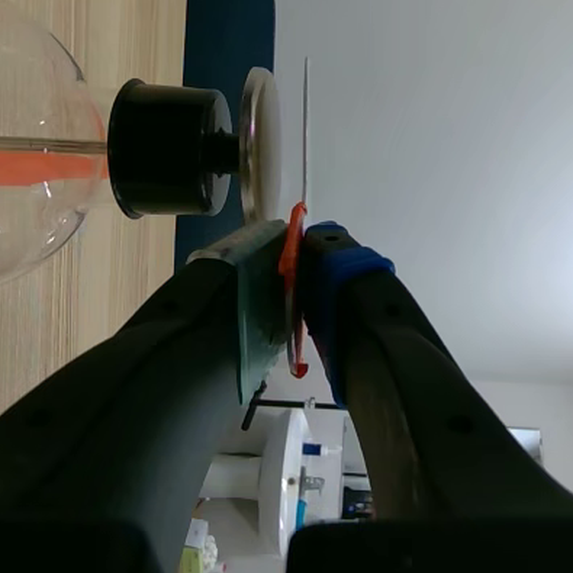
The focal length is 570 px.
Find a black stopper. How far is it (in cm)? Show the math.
Location: (173, 150)
Edge pixels: (173, 87), (173, 213)
Span in pixels = 213 - 87 = 126 px
Physical span ~ 3.4 cm
Depth = focal length * physical span / span in pixels = 570 * 3.4 / 126 = 15.4 cm
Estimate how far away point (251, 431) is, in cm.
235.5
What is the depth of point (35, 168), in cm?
14.5
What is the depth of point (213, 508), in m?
2.169
